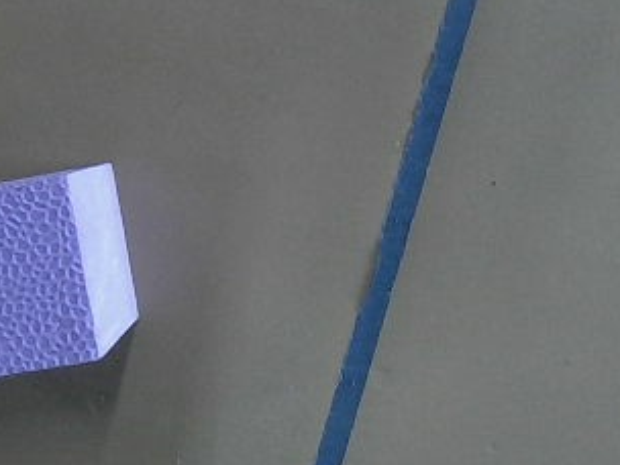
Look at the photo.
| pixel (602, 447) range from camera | 36.2 cm |
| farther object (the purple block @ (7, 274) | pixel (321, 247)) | pixel (321, 247) |
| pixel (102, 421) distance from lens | 36.9 cm |
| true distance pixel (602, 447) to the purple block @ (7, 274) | 22.5 cm |
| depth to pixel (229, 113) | 35.1 cm |
